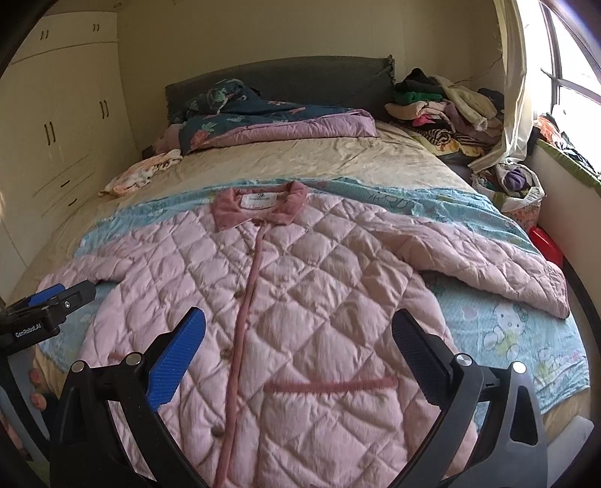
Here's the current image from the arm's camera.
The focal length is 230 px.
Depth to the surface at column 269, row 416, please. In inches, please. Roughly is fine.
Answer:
7 inches.
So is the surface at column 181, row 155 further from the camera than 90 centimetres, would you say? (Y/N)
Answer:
Y.
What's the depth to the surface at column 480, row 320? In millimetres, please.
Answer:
252 millimetres.
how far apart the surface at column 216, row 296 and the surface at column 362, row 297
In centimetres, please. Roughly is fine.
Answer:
21 centimetres.
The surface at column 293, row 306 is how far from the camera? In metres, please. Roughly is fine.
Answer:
0.29 metres.
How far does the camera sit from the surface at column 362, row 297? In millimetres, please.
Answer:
294 millimetres.
